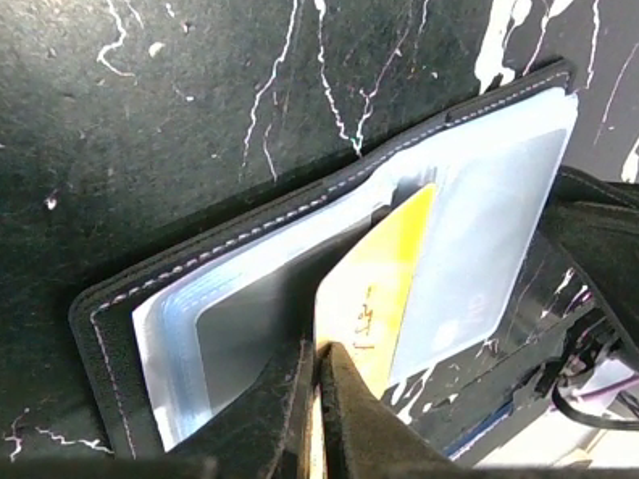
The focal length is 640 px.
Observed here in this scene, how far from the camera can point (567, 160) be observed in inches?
9.18

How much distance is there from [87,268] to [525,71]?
129mm

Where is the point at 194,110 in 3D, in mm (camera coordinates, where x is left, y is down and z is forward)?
(21, -22, 110)

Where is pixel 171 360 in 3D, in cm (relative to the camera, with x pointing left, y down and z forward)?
(3.2, 2.6, 13.6)

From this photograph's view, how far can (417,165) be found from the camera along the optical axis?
0.16m

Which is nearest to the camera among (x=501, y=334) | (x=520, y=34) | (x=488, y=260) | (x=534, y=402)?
(x=520, y=34)

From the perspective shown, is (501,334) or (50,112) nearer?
(50,112)

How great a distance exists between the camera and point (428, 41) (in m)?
0.14

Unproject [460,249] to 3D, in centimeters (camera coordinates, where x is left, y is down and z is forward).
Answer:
(-4.4, 0.3, 19.6)

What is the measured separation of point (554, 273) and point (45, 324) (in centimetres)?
24.9

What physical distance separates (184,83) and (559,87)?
129 mm

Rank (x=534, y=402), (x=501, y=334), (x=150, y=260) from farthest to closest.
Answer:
(x=534, y=402) → (x=501, y=334) → (x=150, y=260)

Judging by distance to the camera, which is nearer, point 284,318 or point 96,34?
point 96,34

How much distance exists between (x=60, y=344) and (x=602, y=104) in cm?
19.7

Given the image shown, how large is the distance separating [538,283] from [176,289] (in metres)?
0.21

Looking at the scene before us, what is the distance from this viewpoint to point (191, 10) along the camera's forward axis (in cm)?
9.9

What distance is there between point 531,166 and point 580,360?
27.1 cm

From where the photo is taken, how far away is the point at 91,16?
0.293 feet

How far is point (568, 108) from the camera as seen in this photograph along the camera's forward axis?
197mm

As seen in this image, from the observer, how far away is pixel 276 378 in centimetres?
11.1

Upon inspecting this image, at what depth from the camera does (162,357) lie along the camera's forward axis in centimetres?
13.4

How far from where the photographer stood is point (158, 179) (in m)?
0.11

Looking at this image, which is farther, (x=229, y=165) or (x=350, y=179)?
(x=350, y=179)
